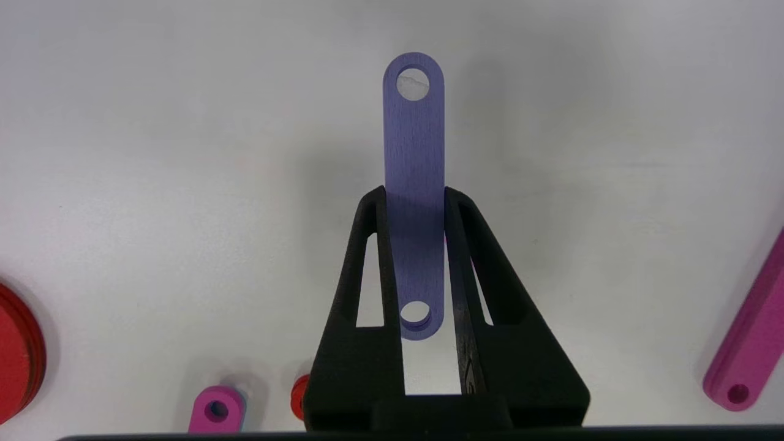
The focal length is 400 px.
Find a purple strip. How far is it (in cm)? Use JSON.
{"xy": [412, 117], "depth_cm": 11.9}
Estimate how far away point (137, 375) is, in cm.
17.0
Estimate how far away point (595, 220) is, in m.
0.161
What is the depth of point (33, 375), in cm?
16.3
